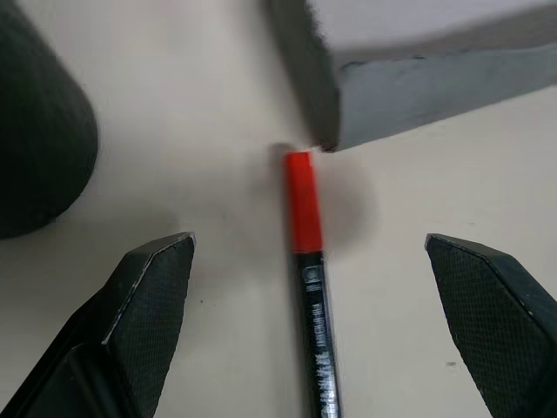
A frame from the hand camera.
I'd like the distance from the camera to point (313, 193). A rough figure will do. 12 centimetres
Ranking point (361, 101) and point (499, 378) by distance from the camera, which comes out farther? point (361, 101)
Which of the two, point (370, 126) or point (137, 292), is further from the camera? point (370, 126)
